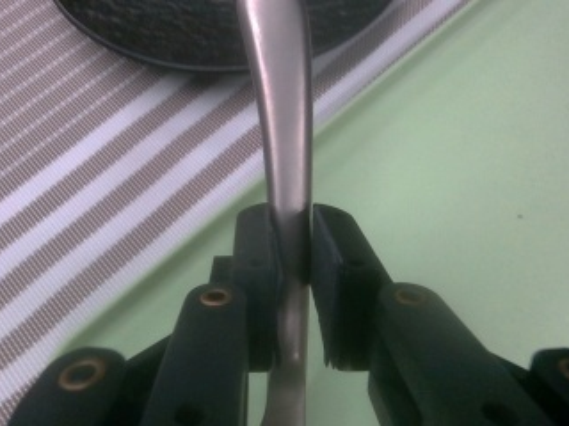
Of the point at (216, 52) and the metal utensil handle at (281, 134), the one sitting further away is the point at (216, 52).
A straight line from the metal utensil handle at (281, 134) to the point at (109, 39) would be 5.4 inches long.
The point at (93, 121) appears at a camera distance of 7.5 inches.
